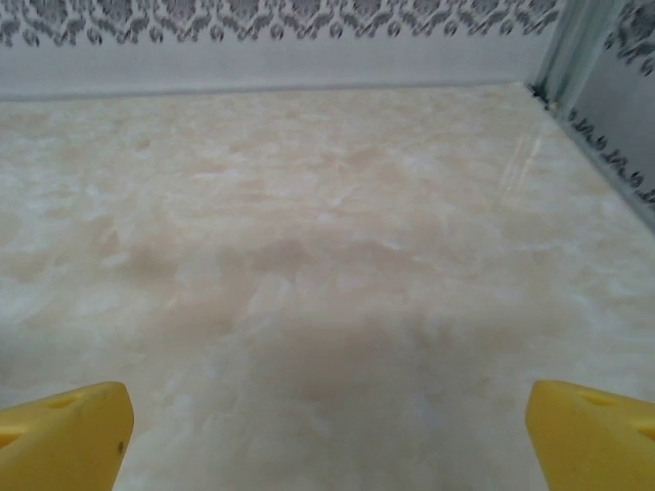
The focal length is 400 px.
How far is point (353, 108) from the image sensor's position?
384 millimetres

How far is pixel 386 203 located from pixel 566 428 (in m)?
0.23

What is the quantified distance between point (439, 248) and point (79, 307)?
0.725ft

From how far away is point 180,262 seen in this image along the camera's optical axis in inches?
9.92

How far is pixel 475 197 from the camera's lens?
0.984ft

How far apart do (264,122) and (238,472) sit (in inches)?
11.28

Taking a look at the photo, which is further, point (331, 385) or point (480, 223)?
point (480, 223)

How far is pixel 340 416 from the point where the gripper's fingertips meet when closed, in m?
0.11

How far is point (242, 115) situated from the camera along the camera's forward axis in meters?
0.37

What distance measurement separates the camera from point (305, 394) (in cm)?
19.6

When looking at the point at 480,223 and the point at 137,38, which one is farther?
the point at 137,38

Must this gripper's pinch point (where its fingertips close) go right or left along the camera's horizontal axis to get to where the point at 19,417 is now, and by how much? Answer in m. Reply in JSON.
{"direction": "left", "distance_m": 0.058}

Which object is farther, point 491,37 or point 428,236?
point 491,37

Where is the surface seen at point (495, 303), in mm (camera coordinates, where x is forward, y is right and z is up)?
(235, 99, -31)

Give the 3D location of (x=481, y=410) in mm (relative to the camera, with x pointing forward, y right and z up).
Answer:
(192, 74, -77)

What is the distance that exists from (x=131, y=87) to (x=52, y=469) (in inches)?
17.07

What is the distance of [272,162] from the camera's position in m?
0.33

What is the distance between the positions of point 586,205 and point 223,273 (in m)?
0.27

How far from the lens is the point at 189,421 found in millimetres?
186

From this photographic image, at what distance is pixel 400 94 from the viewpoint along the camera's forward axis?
40.4 cm

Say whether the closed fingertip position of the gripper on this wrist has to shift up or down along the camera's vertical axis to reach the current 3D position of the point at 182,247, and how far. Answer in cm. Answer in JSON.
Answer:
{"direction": "up", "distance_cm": 3.7}

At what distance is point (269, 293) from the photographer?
237 millimetres

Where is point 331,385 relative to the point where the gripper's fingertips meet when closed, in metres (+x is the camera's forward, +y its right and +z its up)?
(0.107, 0.001, -0.032)

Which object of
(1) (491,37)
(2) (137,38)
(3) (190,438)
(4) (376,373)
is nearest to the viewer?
(3) (190,438)

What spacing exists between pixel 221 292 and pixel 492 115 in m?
0.30

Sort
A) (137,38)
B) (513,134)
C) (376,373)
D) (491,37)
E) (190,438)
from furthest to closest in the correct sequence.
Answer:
(491,37), (137,38), (513,134), (376,373), (190,438)

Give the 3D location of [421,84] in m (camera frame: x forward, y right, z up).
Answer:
(0.442, 0.103, 0.183)
